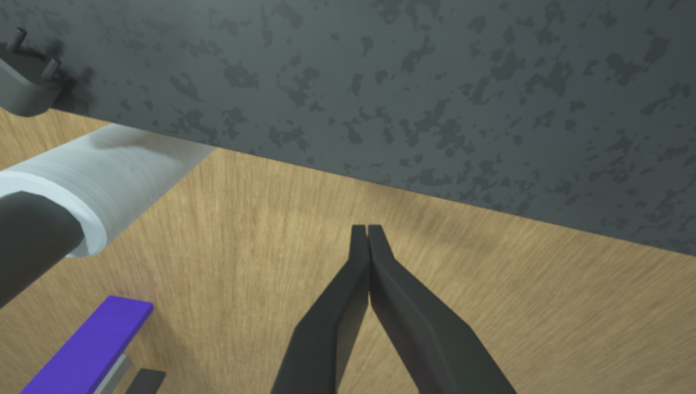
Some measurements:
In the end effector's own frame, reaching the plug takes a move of 7.7 inches to the left, 2.9 inches up and 2.7 inches forward.
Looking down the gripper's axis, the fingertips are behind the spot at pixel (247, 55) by 3.1 inches.
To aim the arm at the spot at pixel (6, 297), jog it 9.2 inches to the left and 2.4 inches down.
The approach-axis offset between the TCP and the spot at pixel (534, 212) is 3.4 inches.
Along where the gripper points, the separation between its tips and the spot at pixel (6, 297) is 1.3 inches.
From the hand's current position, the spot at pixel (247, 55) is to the left.
